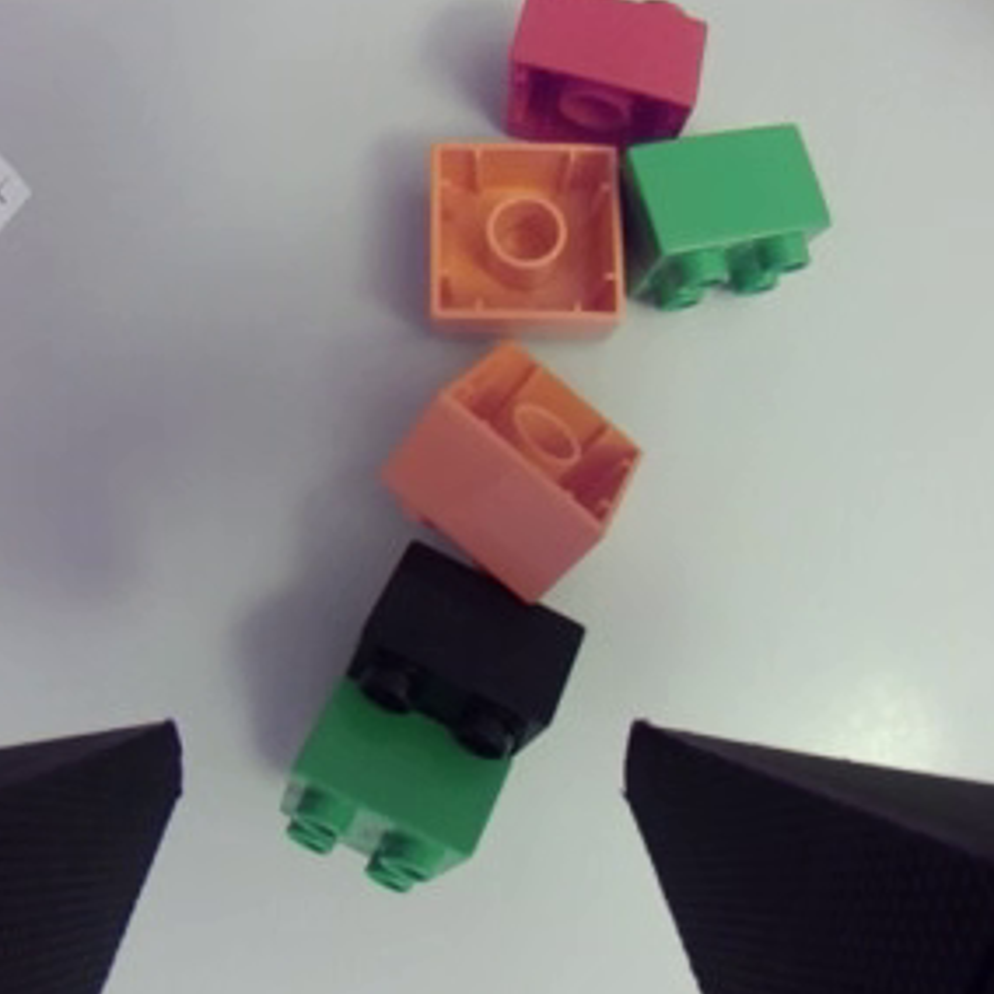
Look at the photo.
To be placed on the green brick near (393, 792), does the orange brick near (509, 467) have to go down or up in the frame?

down

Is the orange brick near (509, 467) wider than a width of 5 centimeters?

no

